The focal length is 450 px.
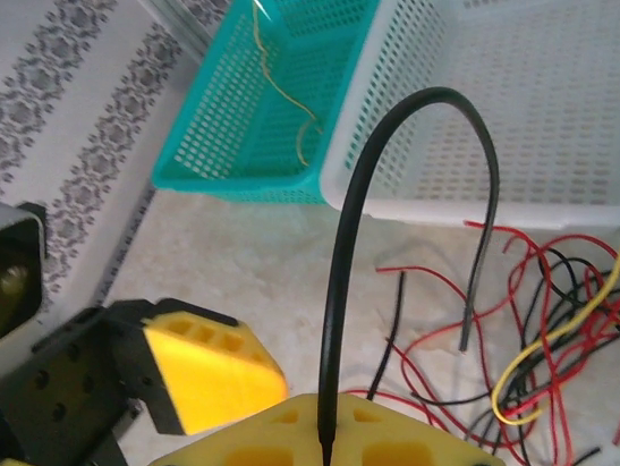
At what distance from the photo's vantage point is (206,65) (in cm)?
61.9

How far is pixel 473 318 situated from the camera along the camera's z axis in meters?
0.38

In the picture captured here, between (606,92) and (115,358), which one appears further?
(606,92)

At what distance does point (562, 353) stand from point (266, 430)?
1.092 ft

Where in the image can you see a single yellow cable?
(282, 93)

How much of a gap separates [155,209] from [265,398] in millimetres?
601

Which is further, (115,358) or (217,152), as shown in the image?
(217,152)

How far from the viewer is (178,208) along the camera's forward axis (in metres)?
0.69

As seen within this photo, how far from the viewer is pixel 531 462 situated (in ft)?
1.03

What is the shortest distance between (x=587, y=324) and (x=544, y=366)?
45mm

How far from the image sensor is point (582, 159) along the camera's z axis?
1.272 ft

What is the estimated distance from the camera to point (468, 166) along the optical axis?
1.458 ft

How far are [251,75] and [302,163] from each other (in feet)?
0.60

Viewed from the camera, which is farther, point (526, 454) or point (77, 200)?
point (77, 200)

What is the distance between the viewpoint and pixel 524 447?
31.2 centimetres

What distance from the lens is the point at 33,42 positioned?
0.65 meters

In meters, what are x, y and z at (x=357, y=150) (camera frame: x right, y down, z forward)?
(0.046, -0.079, 0.428)

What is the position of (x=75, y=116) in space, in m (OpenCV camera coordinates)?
(-0.368, -0.183, 0.709)
